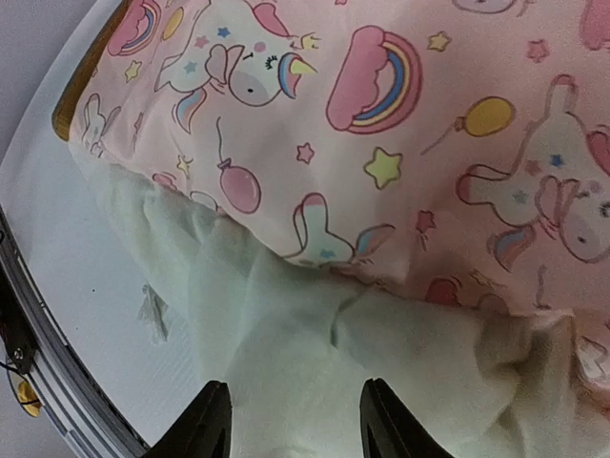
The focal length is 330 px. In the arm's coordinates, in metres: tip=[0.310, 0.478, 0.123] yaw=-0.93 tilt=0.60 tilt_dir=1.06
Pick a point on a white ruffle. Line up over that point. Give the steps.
White ruffle: at (334, 353)
Spot straight below the gripper: (313, 371)
Gap right in the image ≈ 0.008 m
Gap up in the image ≈ 0.008 m
Image right, in the arm's axes = (cos(yaw), sin(yaw)) = (cos(-0.93), sin(-0.93)) = (0.598, -0.802)
Image up, in the arm's axes = (-sin(yaw), cos(yaw)) = (0.802, 0.598)
Move = gap right * image right + gap up * image up = 0.008 * (0.598, -0.802) + 0.008 * (0.802, 0.598) = (0.011, -0.002) m
Target = tip + move = (0.310, 0.478) + (0.011, -0.002) = (0.321, 0.476) m
Length of the move = sqrt(0.011^2 + (-0.002)^2) = 0.011 m
Lined up already (within 0.02 m)? 0.011 < 0.02, so yes
